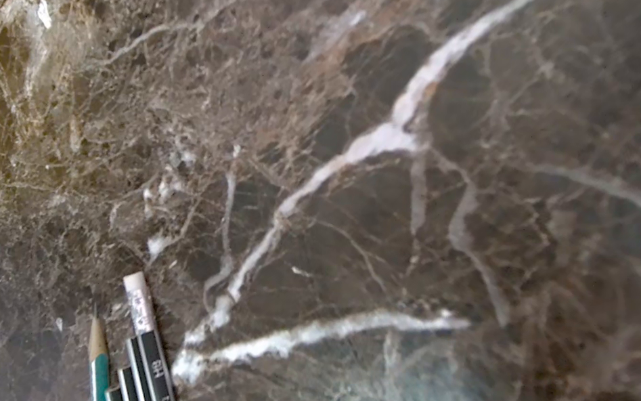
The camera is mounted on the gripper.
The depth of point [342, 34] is 12.4 cm.
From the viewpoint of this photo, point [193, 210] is 14.9 cm away.
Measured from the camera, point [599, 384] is 11.0 cm away.
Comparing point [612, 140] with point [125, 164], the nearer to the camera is point [612, 140].
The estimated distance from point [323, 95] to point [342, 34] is 1.6 cm.
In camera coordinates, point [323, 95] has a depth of 12.8 cm.
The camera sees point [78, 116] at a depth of 16.7 cm.
